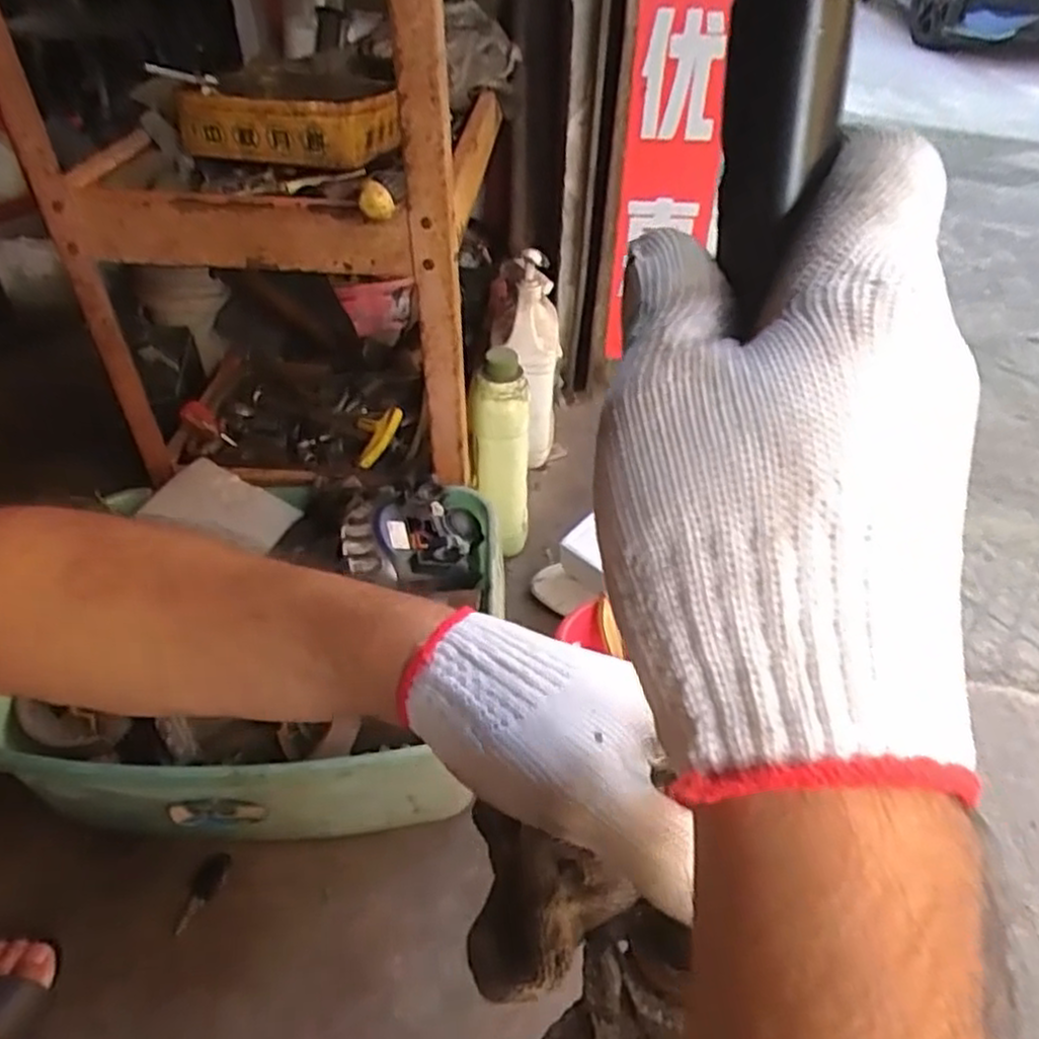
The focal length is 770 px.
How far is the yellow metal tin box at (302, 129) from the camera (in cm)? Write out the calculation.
Opposite edges: (178, 129), (400, 131)
True span ≈ 22.3 cm
Span in the image = √((400 - 178)² + (131 - 129)²) = 222 px
Distance = focal length · true span / span in the image = 770 · 22.3 / 222 = 77.3 cm
